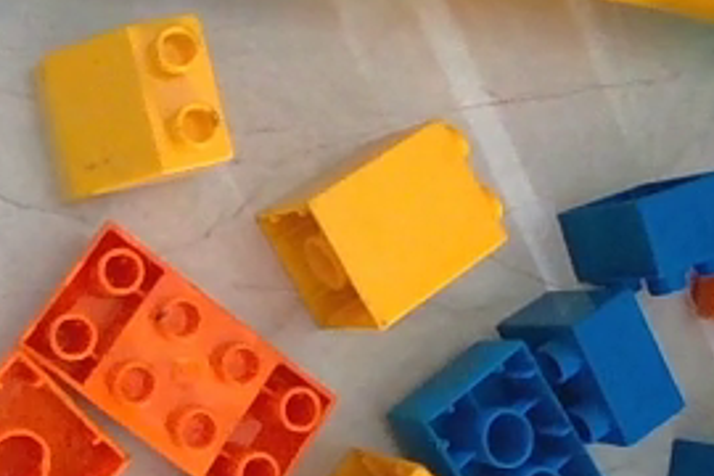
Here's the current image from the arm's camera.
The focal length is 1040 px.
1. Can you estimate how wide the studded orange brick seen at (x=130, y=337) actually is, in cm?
3.1 centimeters
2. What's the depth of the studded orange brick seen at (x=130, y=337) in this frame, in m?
0.212 meters
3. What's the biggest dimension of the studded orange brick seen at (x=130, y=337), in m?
0.061 meters
